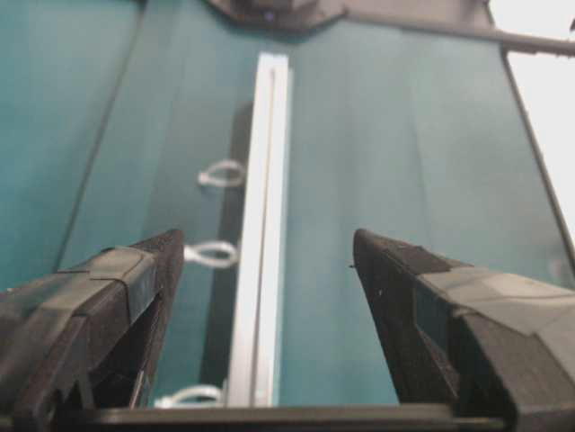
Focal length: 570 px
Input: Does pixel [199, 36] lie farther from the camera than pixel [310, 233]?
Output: yes
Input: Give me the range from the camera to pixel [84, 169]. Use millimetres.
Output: ~525 mm
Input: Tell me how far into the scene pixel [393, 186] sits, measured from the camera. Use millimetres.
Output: ~581 mm
